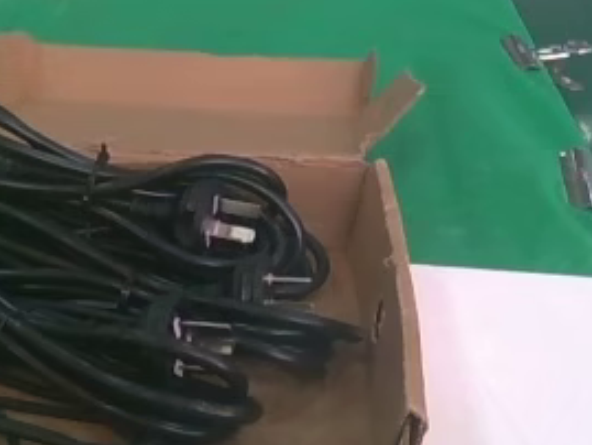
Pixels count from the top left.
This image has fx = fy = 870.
**Question:** Depth reading at the plug located at 229,232, in cm? Use a full sentence.
**Answer:** The plug located at 229,232 appears at a camera distance of 37.6cm.

**Question:** distance camera the spot at 181,399
[cm] Use a full sentence.
**Answer:** The estimated depth of the spot at 181,399 from the camera is 29.9cm.

**Question:** From the camera's point of view, is the spot at 461,71 or the spot at 69,318 farther away? Use a full sentence.
**Answer:** From the camera's viewpoint, the farther of the spot at 69,318 and the spot at 461,71 is the spot at 461,71.

**Question:** Depth estimate for the spot at 304,208, please. [cm] Use a full sentence.
**Answer:** In this image, the depth of the spot at 304,208 is roughly 42.3cm.

**Question:** Which one's further back, the spot at 496,78 or the spot at 304,386? Use a full sentence.
**Answer:** For the spot at 496,78 versus the spot at 304,386, the deeper object is the spot at 496,78.

**Question:** Say whether the spot at 524,256 is located less than 20cm from the camera that shot this.
**Answer:** Nope.

